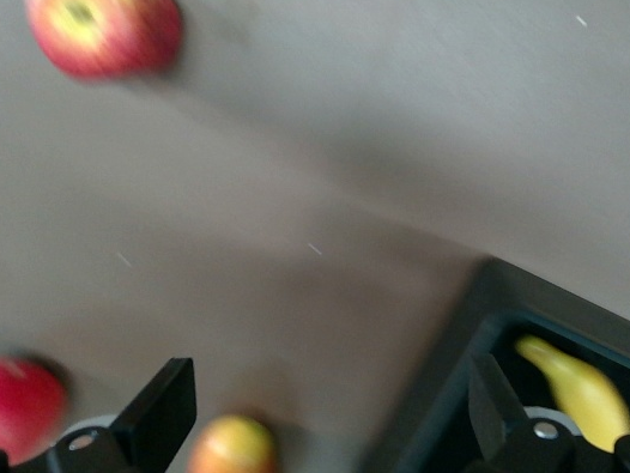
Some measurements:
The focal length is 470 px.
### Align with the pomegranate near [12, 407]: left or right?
left

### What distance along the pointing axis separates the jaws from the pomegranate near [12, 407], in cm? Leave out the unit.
14.9

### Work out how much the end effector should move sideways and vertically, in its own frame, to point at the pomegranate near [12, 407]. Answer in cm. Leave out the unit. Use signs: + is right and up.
(-23.5, -10.3)

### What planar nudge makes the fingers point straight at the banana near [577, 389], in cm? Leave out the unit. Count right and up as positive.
(+14.9, -7.9)

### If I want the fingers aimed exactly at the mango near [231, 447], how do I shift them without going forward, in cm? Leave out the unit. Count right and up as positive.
(-8.4, -13.4)

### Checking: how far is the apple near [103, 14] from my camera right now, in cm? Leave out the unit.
24.6

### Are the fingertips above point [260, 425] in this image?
yes

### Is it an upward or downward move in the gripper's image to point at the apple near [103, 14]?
up

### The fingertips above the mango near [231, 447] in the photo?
yes

